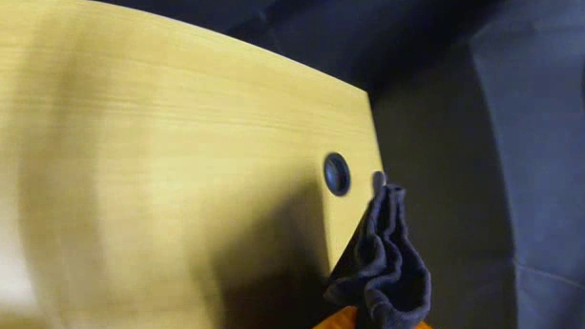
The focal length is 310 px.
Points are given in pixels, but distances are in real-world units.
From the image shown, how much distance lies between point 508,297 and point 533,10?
0.457 m

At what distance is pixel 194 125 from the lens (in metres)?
0.230

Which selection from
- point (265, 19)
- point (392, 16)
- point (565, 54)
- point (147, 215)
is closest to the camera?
point (147, 215)

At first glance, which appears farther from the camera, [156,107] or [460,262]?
[460,262]

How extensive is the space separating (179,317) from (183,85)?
0.188m

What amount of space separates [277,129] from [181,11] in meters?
0.458

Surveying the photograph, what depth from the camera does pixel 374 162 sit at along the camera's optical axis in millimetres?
442

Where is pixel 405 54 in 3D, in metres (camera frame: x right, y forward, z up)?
(0.162, 0.422, 0.197)

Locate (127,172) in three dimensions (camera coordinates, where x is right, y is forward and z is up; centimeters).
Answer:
(-10.9, 17.8, -0.3)

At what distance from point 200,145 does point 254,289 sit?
0.131 metres

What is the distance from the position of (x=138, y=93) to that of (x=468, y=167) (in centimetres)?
37.1

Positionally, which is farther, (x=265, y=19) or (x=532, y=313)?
(x=265, y=19)

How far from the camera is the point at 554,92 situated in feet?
0.860

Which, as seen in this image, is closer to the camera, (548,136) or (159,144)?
(159,144)

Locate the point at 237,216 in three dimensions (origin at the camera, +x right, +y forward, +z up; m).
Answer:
(-0.045, 0.234, -0.045)

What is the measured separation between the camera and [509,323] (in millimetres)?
289

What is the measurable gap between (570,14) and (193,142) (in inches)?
18.79

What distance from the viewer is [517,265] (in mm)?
288

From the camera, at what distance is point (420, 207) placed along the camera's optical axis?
402 millimetres

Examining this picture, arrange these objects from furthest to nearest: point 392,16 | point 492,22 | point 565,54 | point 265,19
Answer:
point 265,19 > point 392,16 > point 492,22 > point 565,54

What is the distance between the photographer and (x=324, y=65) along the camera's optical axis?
21.29 inches

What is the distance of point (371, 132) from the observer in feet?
1.509

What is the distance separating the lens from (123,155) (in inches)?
7.05
